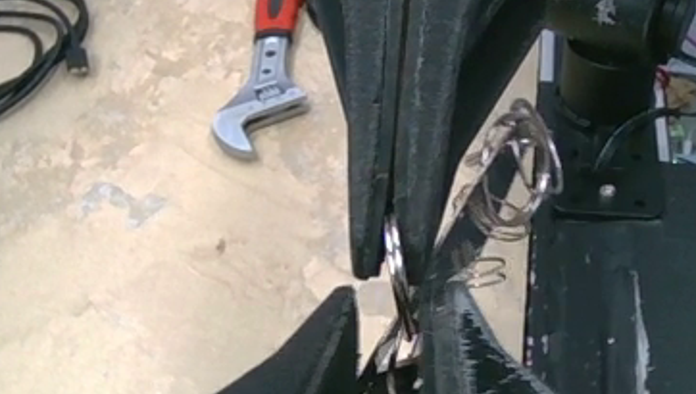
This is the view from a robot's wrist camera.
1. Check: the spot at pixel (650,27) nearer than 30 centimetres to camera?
no
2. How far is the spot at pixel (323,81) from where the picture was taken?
61.6 centimetres
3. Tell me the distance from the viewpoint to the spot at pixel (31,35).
68.4 centimetres
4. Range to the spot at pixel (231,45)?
65.7 centimetres
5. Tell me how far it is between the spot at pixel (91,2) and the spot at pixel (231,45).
14.1 centimetres
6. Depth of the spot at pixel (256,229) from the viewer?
53.0 centimetres
